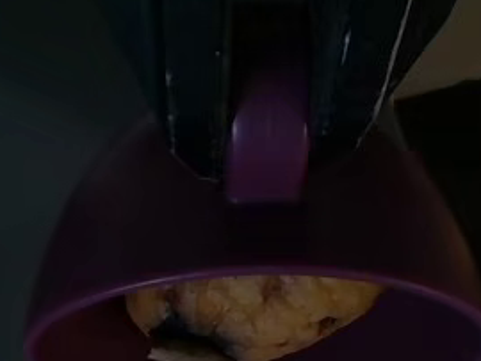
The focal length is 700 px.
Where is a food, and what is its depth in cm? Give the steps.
Pixel: (207, 324)
Edges: (144, 333), (371, 306)
Size in pixels = √((371 − 144)² + (333 − 306)²) = 229 px
True size ≈ 5.4 cm
Depth = focal length × true size / size in pixels = 700 × 5.4 / 229 = 16.5 cm
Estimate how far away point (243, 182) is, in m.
0.097
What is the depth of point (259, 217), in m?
0.099
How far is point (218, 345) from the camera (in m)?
0.168
